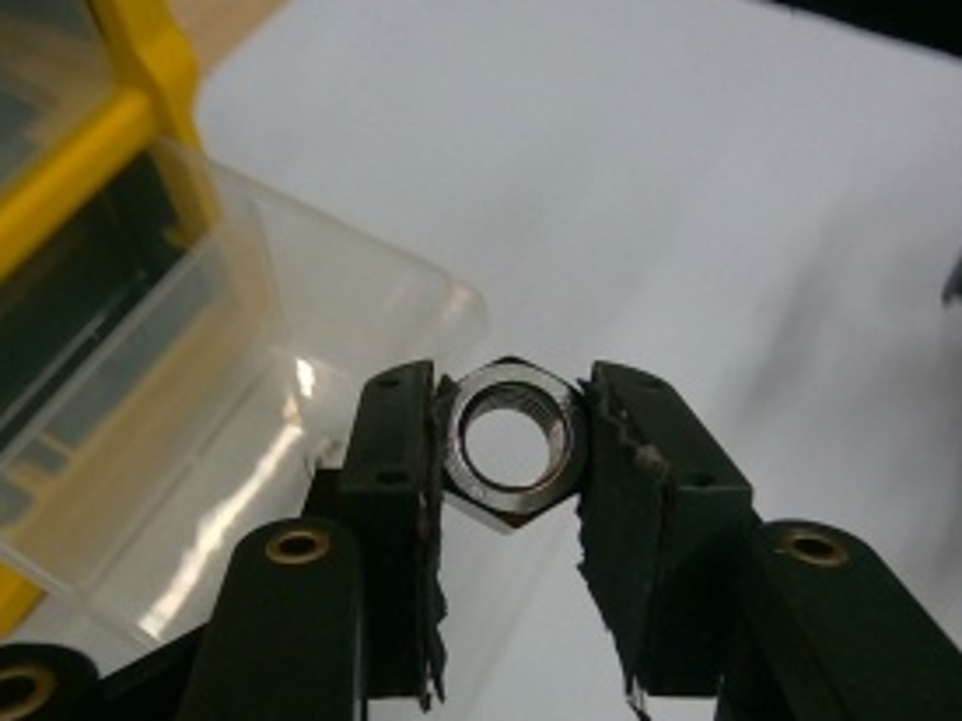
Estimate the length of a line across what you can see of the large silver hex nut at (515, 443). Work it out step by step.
Actual size ≈ 2.0 cm
Endpoints: (515, 362), (515, 526)
Size in the image = 526 − 362 = 164 px
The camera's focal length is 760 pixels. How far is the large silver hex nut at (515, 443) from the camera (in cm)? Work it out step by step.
Depth = focal length × actual size / size in the image = 760 × 2.0 / 164 = 9.3 cm
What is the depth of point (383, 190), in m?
0.35
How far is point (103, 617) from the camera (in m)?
0.26
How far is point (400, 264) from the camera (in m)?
0.21
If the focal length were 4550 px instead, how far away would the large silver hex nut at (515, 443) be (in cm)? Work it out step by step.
Depth = focal length × actual size / size in the image = 4550 × 2.0 / 164 = 55.5 cm
